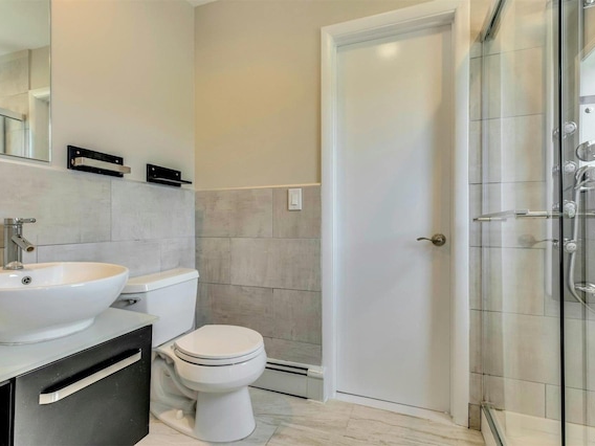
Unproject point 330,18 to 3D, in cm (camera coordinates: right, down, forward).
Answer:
(18, -110, 174)

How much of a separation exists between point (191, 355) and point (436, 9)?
6.32ft

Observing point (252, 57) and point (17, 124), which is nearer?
point (17, 124)

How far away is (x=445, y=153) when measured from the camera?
160 centimetres

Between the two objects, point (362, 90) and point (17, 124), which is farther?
point (362, 90)

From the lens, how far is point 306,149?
5.89ft

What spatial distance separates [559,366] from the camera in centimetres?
114

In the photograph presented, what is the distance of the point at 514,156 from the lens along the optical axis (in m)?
1.41

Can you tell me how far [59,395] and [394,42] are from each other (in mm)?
1993

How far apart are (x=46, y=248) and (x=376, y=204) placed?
152 cm

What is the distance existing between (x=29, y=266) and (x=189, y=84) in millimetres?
1389

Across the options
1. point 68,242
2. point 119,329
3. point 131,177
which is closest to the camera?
point 119,329

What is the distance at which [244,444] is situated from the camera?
1.42m

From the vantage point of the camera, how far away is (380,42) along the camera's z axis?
5.60 ft

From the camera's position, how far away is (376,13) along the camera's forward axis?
1.65 meters

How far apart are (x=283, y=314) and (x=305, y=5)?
174 cm

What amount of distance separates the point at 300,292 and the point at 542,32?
5.18 feet

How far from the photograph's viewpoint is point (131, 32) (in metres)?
1.67

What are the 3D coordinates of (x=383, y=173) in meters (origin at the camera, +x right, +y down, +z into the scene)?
(0.46, -0.26, 1.71)

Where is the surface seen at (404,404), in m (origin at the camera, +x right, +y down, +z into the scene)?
(0.56, 0.95, 1.69)

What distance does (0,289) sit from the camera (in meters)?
0.78

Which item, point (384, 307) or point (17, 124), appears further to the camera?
point (384, 307)

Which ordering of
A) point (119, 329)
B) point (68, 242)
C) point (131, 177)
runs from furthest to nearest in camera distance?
point (131, 177) > point (68, 242) > point (119, 329)
